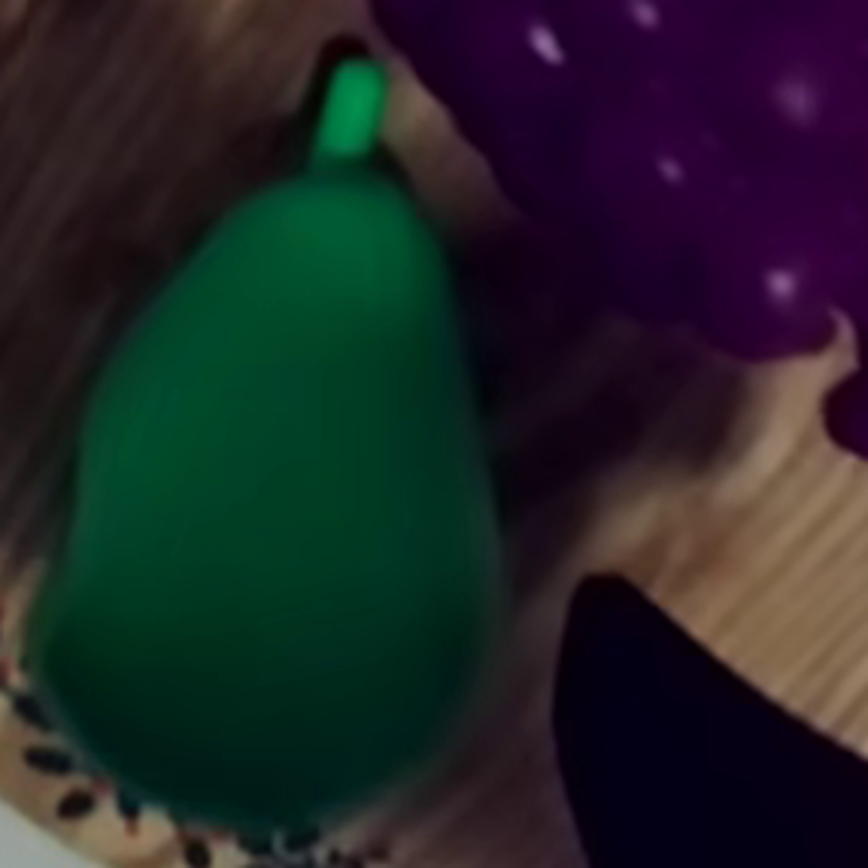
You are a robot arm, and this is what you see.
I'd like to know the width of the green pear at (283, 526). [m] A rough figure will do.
0.05 metres.

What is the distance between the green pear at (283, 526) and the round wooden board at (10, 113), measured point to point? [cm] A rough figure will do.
7 centimetres.

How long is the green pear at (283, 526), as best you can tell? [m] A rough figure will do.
0.08 metres.

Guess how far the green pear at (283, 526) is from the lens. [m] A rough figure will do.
0.12 metres.

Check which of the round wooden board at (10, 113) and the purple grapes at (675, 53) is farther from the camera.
The round wooden board.

